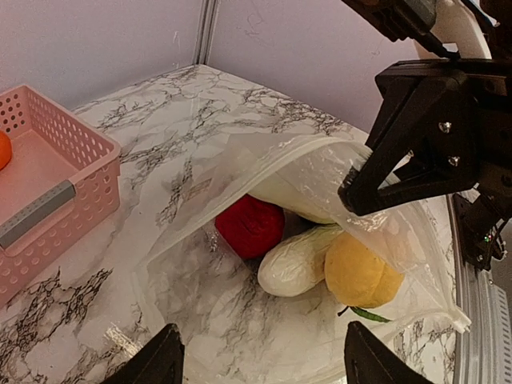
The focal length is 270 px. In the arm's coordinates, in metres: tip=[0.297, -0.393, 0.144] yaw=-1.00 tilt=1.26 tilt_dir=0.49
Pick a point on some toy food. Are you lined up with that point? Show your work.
Toy food: at (300, 259)
Going straight down, the gripper lands at: (225, 382)
Error right in the picture ≈ 0.054 m
Error up in the picture ≈ 0.099 m
Picture right, in the arm's axes = (cos(yaw), sin(yaw)) = (cos(-1.00), sin(-1.00)) = (0.540, -0.841)
Picture up, in the arm's axes = (-sin(yaw), cos(yaw)) = (0.841, 0.540)
Move = error right · picture right + error up · picture up = 0.054 · (0.540, -0.841) + 0.099 · (0.841, 0.540) = (0.112, 0.008) m
Goal = tip + move = (0.297, -0.393) + (0.112, 0.008) = (0.409, -0.385) m
Length of the move = √(0.112² + 0.008²) = 0.112 m
Lined up (within 0.02 m)? 0.112 ≥ 0.02, so no
